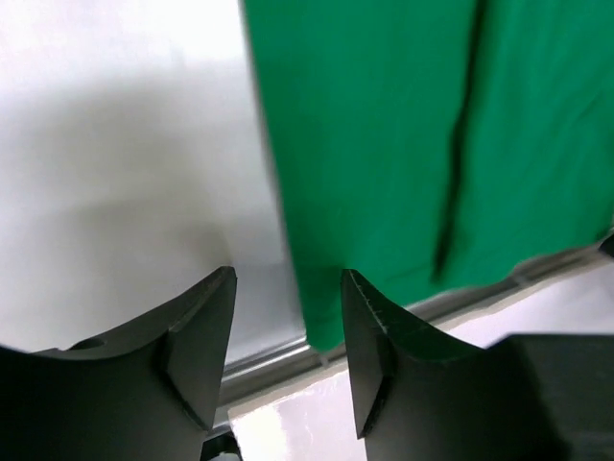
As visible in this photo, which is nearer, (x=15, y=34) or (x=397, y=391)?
(x=397, y=391)

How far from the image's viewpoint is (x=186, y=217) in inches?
5.20

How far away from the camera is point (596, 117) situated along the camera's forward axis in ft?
0.611

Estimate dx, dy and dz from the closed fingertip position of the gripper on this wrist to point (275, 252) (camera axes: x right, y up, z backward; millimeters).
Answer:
(-4, 9, -5)

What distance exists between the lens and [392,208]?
6.60 inches

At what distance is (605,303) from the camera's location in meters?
0.298

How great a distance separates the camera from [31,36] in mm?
92

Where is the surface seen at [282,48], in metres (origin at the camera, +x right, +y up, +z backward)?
(-0.005, 0.057, -0.115)

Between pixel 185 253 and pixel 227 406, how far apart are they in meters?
0.097

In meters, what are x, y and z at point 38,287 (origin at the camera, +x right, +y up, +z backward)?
(-0.088, -0.018, -0.126)

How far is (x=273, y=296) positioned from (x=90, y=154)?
0.091m

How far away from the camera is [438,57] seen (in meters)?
0.137

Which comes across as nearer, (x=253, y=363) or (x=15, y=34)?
(x=15, y=34)

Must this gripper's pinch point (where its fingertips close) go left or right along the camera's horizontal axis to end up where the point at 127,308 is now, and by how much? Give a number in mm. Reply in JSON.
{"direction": "left", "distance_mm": 60}

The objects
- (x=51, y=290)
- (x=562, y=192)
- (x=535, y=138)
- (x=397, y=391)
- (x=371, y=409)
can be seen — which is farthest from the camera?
(x=562, y=192)

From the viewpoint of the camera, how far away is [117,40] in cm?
9.8

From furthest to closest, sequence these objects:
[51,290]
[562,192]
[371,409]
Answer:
1. [562,192]
2. [51,290]
3. [371,409]

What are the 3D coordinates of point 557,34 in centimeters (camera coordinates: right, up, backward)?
(10.5, 8.1, -15.1)

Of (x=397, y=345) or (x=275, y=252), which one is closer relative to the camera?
(x=397, y=345)

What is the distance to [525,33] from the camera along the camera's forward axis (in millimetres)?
143

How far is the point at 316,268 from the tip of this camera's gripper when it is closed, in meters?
0.022

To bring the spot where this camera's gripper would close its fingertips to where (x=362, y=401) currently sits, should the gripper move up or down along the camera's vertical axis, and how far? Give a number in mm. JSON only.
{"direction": "down", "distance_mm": 27}

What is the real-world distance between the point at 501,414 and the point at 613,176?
0.250m

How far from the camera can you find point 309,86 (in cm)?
12.4

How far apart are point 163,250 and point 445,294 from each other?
0.532ft

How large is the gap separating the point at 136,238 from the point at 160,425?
71mm
